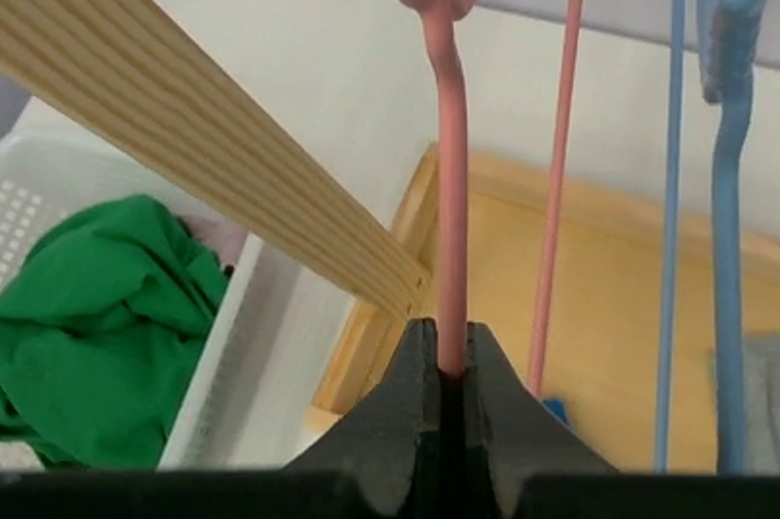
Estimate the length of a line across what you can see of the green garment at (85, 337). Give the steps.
True size ≈ 19.8 cm
Edge pixels: (33, 446), (152, 199)
Apparent size = √((152 - 33)² + (446 - 199)²) = 274 px
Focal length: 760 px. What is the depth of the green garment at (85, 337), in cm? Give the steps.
Distance = focal length · true size / apparent size = 760 · 19.8 / 274 = 54.9 cm
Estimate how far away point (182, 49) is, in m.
0.268
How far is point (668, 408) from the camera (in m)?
0.540
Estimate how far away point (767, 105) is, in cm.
61.0
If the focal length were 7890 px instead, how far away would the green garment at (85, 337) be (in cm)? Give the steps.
Distance = focal length · true size / apparent size = 7890 · 19.8 / 274 = 570.2 cm
